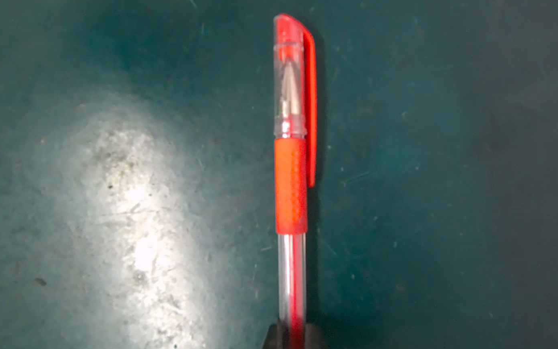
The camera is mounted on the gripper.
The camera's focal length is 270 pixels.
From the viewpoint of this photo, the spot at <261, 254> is 0.099 m away.
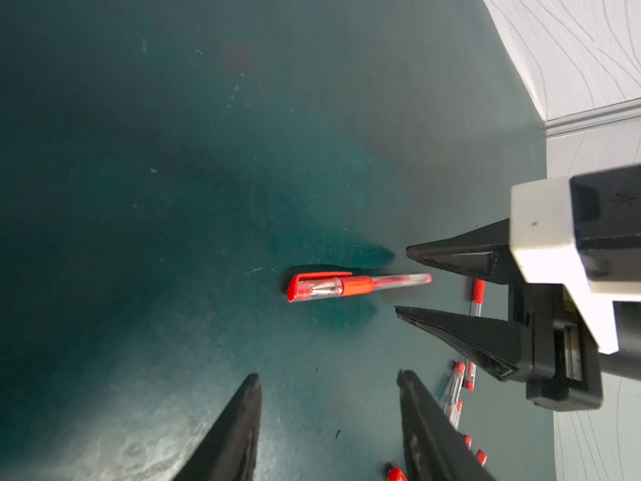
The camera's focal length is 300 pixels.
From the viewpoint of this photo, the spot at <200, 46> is 0.130 m away.
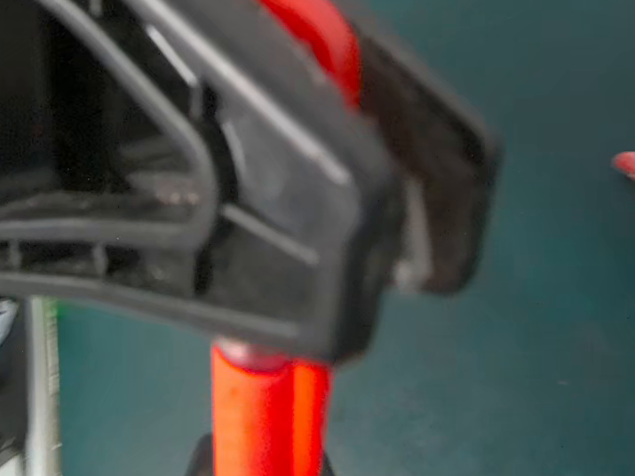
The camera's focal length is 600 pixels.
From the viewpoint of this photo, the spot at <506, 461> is 0.247 m away.
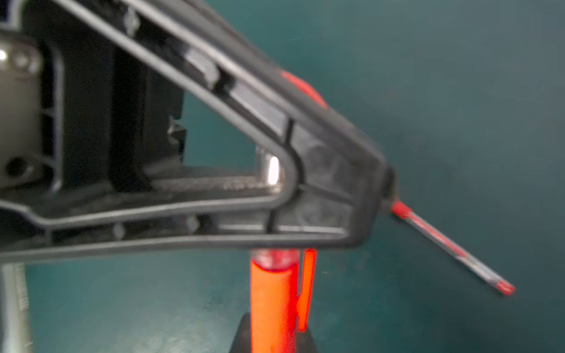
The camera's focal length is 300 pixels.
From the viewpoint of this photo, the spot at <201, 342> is 0.247 m away.
